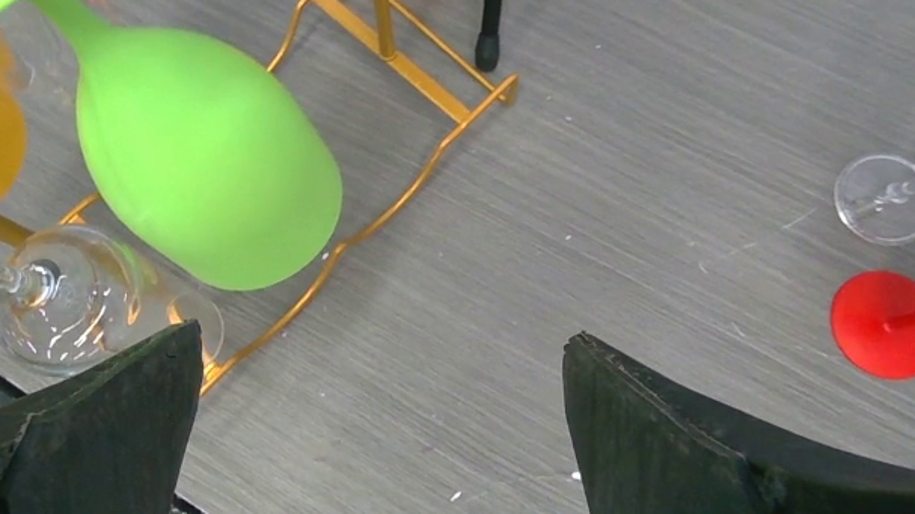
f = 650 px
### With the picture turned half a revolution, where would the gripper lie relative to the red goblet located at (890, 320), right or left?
Right

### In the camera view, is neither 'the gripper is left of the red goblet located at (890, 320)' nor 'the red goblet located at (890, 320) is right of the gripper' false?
Yes

